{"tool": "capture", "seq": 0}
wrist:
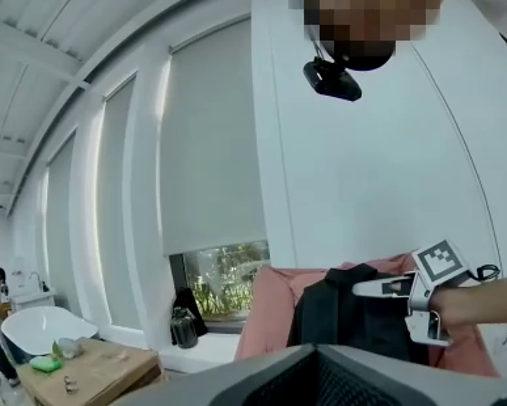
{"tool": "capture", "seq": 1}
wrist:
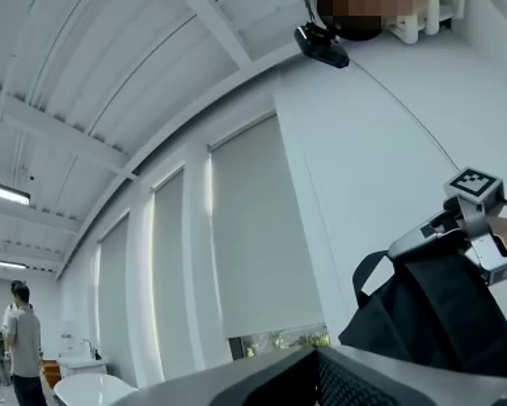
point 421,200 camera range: 670 mm.
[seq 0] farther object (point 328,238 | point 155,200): Point 155,200.
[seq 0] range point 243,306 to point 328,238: 850 mm.
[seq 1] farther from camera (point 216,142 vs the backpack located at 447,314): Point 216,142.
